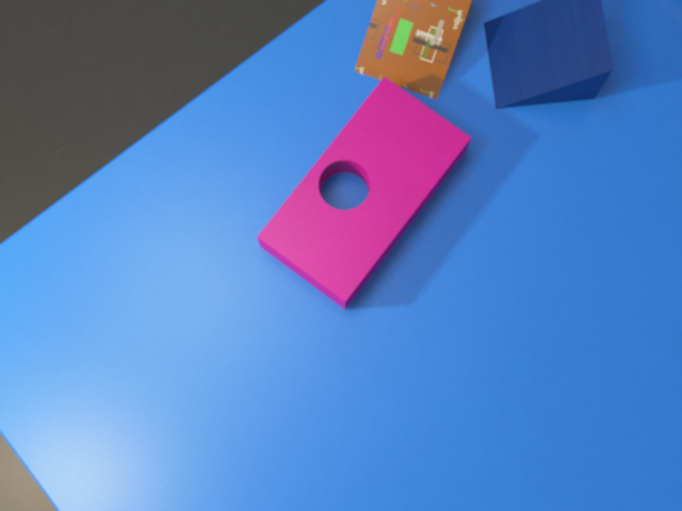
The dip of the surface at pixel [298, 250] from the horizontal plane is 0 deg.
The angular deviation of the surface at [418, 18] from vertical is 63 deg.
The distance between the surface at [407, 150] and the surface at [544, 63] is 141mm.
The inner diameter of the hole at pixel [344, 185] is 43mm.
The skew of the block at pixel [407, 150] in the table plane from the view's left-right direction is 53 deg.
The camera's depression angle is 77 deg.
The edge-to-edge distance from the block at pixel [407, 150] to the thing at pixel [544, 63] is 46mm.
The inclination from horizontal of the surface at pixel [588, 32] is 37 deg.
